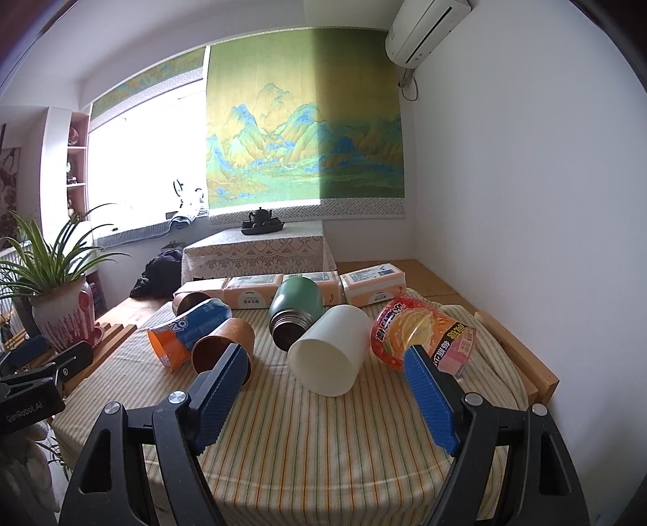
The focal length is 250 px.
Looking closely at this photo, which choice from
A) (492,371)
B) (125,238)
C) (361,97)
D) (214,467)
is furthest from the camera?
(125,238)

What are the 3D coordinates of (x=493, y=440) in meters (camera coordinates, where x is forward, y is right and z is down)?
(0.046, 0.047, 0.044)

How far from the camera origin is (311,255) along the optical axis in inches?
44.05

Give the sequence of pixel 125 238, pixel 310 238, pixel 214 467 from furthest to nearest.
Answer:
1. pixel 125 238
2. pixel 310 238
3. pixel 214 467

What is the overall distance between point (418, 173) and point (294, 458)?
1.844 meters

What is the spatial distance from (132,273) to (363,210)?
2.143m

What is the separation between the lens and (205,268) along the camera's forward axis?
114.6 cm

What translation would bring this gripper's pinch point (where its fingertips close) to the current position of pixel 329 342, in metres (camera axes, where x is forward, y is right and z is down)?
(0.099, 0.003, 0.021)

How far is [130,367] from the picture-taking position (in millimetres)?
274

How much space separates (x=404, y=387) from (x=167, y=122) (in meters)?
2.981

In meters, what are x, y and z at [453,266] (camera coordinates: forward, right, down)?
(1.275, 0.726, -0.076)

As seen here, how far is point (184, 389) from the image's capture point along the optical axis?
0.251m

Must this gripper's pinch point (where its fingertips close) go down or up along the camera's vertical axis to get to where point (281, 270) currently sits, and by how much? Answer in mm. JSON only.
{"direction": "up", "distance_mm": 82}

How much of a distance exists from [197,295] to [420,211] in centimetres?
166.4

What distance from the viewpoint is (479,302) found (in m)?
1.032

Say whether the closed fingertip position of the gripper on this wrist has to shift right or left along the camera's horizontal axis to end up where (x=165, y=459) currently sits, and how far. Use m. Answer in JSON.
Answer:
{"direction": "left", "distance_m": 0.041}

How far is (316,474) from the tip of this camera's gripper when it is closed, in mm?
128

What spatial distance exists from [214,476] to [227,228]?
1.813 metres

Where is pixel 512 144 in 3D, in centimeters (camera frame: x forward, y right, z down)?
(63.8, 71.3, -51.5)

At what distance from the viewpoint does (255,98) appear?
1.429 meters

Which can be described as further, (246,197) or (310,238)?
(246,197)

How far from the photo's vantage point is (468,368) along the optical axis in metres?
0.253

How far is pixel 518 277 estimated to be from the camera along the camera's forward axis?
0.746m

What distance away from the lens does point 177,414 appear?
5.9 centimetres

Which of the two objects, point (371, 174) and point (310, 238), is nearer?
point (310, 238)

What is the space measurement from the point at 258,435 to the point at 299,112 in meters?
1.872

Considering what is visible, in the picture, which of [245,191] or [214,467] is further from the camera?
[245,191]
